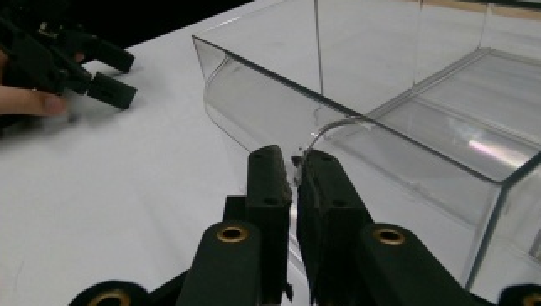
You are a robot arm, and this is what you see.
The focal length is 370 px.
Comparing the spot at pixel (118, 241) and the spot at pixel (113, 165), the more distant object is the spot at pixel (113, 165).
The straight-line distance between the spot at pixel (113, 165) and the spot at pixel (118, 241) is 8.6 centimeters.
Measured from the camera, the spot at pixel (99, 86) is 33.4 centimeters away.
